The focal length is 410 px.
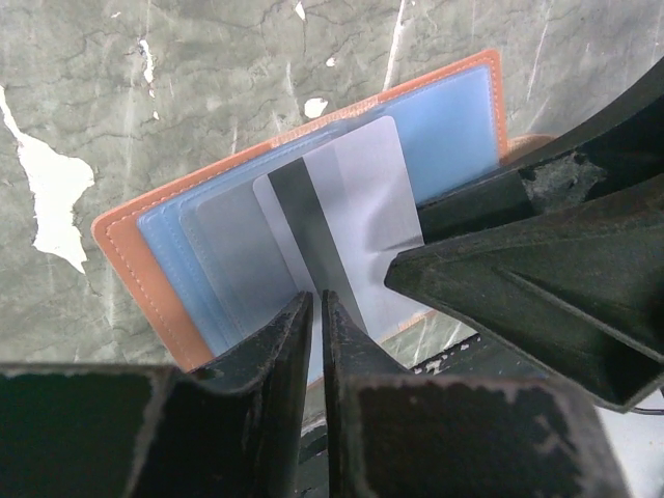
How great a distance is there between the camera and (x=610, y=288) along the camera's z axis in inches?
4.36

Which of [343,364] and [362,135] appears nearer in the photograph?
[343,364]

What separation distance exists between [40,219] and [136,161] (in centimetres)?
3.0

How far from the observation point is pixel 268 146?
13.4 cm

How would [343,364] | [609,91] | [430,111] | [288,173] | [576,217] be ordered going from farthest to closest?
[609,91] → [430,111] → [288,173] → [576,217] → [343,364]

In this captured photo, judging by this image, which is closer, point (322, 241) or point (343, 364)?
point (343, 364)

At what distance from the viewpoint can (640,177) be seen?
13.1 cm

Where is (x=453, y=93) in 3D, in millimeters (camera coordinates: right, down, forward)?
(48, -62, 159)

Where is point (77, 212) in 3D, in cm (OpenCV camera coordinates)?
(-7.2, -1.1, 11.5)

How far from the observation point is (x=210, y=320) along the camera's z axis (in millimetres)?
141

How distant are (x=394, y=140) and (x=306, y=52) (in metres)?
0.04

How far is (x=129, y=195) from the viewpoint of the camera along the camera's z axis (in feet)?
0.39

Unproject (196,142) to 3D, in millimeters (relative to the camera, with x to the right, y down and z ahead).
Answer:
(-41, -33, 123)

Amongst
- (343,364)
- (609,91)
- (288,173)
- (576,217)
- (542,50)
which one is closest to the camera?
(343,364)

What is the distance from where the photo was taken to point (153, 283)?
130 millimetres

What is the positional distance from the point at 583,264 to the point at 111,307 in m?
0.14

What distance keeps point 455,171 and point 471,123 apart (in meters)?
0.02

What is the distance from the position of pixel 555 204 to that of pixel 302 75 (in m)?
0.10

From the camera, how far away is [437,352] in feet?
0.70

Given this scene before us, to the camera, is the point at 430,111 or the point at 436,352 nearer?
the point at 430,111

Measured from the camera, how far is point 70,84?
0.341 ft

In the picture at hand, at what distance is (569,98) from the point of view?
0.639 feet

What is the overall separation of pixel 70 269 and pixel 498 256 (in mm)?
125
